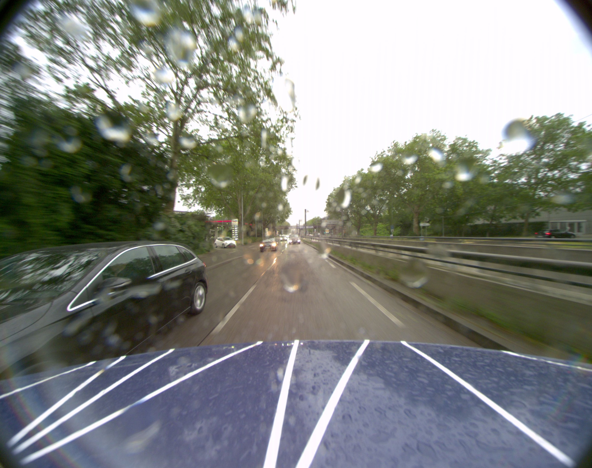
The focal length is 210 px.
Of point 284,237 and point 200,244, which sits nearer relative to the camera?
point 200,244

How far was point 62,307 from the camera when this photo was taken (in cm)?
206

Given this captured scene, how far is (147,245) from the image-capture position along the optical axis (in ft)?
39.6

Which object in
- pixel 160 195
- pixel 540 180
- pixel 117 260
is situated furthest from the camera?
pixel 540 180

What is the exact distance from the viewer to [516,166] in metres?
34.3

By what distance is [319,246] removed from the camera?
21.7 meters

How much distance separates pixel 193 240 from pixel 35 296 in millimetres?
15276

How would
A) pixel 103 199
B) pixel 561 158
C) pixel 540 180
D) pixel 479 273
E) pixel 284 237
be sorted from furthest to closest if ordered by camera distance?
pixel 284 237, pixel 540 180, pixel 561 158, pixel 103 199, pixel 479 273

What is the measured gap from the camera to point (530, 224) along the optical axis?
3695cm

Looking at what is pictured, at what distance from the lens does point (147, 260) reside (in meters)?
3.22

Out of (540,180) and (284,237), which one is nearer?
(540,180)

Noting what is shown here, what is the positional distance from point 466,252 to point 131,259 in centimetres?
1607

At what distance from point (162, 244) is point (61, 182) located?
6467 millimetres

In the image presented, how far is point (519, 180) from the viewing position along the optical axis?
106 ft

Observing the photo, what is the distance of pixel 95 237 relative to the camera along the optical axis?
941cm

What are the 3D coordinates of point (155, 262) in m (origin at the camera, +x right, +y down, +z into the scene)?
(-2.27, 0.42, 3.33)

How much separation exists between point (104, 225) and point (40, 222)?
208 cm

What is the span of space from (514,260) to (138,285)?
14553 millimetres

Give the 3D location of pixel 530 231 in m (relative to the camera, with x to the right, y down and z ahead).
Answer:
(38.70, -0.80, 34.42)

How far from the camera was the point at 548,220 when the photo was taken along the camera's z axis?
34.5 meters

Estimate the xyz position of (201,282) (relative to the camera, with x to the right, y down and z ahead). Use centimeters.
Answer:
(-201, 98, 438)

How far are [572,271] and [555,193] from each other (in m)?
34.9

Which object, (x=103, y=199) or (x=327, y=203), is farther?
(x=327, y=203)
